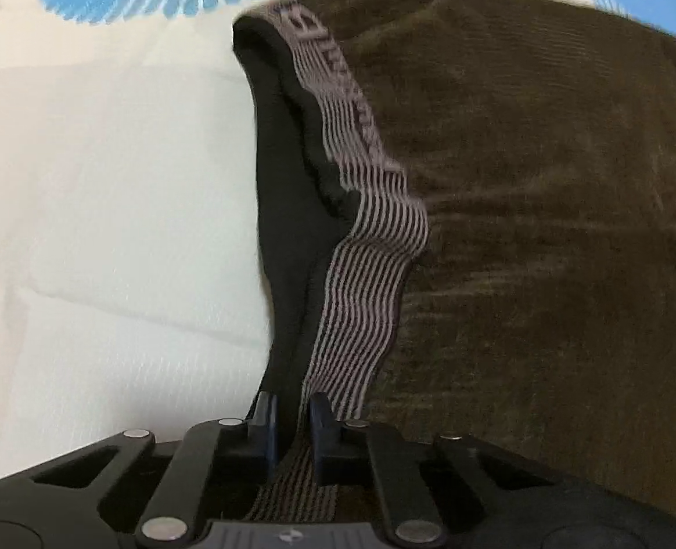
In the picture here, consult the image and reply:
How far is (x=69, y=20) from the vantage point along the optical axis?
0.848ft

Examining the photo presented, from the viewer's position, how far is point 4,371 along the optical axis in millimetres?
177

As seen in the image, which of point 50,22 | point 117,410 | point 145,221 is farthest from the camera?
point 50,22

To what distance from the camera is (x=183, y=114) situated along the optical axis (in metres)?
0.241

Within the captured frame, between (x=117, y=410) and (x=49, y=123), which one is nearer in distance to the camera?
(x=117, y=410)

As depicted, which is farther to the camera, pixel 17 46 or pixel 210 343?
pixel 17 46

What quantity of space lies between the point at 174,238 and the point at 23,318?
98 millimetres

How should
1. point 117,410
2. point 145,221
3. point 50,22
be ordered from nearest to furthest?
point 117,410
point 145,221
point 50,22

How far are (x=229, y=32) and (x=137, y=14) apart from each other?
0.084 metres

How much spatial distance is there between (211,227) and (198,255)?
1.7 centimetres

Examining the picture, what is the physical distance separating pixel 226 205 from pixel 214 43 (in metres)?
0.134

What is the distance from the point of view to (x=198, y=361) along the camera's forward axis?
0.650ft

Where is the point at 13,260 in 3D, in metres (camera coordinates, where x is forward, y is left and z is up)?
(0.197, 0.185, 0.010)

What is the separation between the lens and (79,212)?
0.212 m

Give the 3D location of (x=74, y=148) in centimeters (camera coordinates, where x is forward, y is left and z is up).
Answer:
(22.4, 16.1, 8.1)

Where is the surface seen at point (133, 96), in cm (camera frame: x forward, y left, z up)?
(24.1, 12.9, 11.9)

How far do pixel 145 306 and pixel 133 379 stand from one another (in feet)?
0.125

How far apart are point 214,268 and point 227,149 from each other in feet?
0.241

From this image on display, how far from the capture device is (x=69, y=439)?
174mm

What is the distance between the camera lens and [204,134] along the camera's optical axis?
238mm

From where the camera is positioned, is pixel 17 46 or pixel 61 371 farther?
pixel 17 46

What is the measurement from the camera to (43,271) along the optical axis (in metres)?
0.198

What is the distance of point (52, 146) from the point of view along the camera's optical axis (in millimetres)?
222
